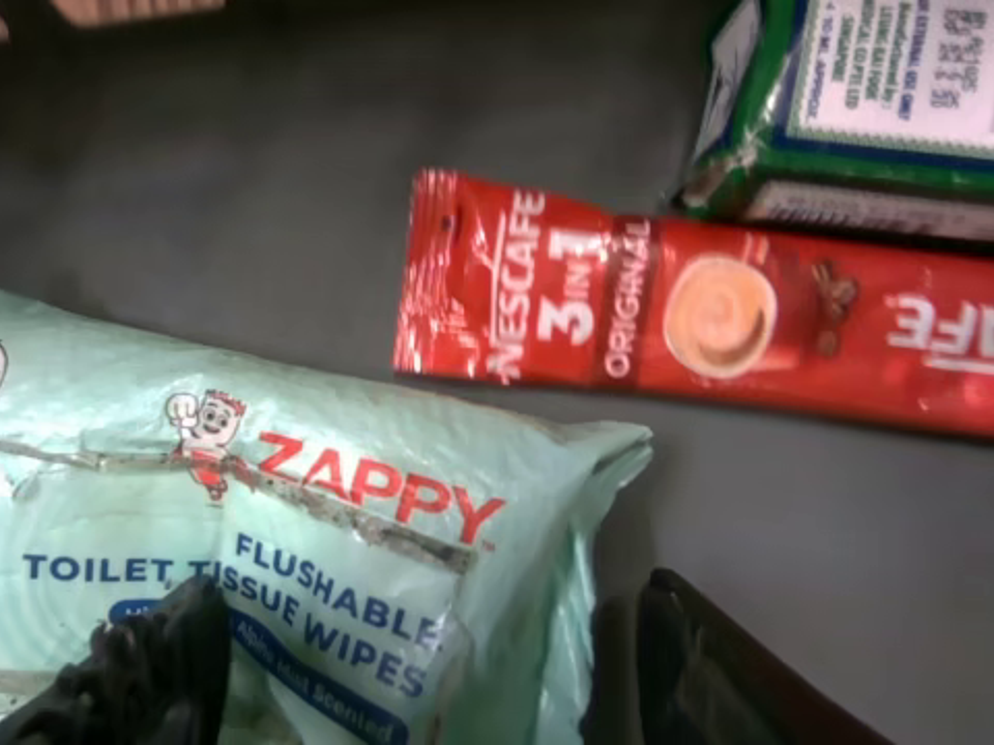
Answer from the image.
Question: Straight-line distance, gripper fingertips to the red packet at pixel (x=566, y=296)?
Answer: 5.2 cm.

